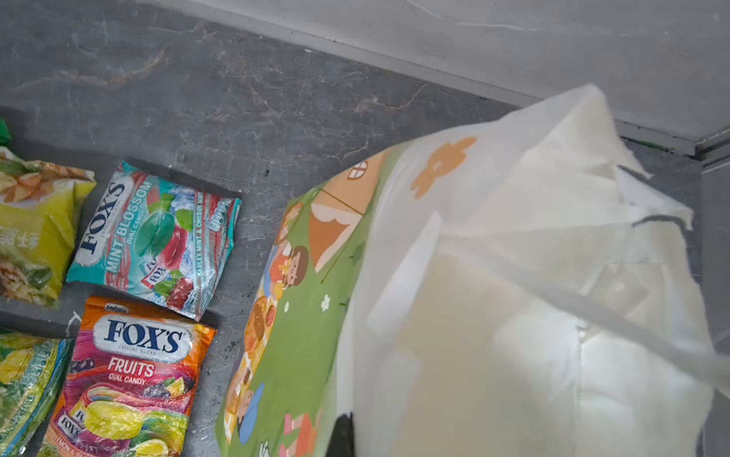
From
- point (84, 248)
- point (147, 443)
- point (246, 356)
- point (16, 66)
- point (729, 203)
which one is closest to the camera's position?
point (246, 356)

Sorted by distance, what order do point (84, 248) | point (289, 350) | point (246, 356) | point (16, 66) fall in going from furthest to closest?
point (16, 66) > point (84, 248) > point (246, 356) > point (289, 350)

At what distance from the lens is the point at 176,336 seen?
1.053 ft

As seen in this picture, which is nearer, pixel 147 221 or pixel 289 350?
pixel 289 350

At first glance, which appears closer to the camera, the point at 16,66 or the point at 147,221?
the point at 147,221

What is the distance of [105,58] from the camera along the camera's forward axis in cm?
40.4

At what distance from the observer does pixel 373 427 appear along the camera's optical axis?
3.05 inches

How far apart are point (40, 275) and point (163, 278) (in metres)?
0.110

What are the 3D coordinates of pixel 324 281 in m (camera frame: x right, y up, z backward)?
(-0.025, -0.030, -0.191)

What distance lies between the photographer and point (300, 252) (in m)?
0.225

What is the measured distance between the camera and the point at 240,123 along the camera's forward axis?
0.407 meters

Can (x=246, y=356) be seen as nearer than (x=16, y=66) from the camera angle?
Yes

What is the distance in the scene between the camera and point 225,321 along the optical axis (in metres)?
0.354

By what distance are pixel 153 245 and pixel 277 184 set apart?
0.147 m

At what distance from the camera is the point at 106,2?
42.1 centimetres

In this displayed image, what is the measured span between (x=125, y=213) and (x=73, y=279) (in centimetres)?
8.0

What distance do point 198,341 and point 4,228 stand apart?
210 millimetres

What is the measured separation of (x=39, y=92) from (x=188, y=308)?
314 millimetres

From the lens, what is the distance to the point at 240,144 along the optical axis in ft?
1.316

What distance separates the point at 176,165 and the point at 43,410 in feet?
0.885

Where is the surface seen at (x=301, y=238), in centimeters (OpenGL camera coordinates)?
(-4.6, -0.7, -23.2)

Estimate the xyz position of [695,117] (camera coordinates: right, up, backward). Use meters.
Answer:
(0.461, 0.143, -0.468)

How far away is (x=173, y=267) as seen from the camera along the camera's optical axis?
330 millimetres
